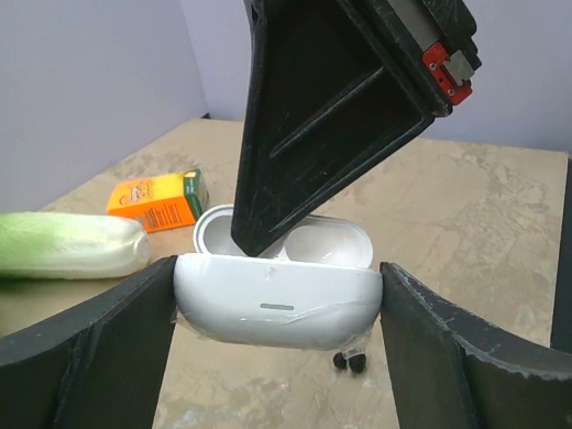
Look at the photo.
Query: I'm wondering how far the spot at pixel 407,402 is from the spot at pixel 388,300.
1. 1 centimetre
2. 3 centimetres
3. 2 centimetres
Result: 2.
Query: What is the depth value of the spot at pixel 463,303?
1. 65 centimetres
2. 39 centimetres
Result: 2.
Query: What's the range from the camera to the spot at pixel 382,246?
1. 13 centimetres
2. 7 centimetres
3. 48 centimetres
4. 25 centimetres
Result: 3.
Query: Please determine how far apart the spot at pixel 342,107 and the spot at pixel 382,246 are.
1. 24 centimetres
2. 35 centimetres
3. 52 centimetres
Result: 2.
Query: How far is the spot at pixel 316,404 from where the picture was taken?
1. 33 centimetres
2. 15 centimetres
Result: 1.
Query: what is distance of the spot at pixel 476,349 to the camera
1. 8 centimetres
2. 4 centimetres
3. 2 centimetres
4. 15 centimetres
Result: 1.
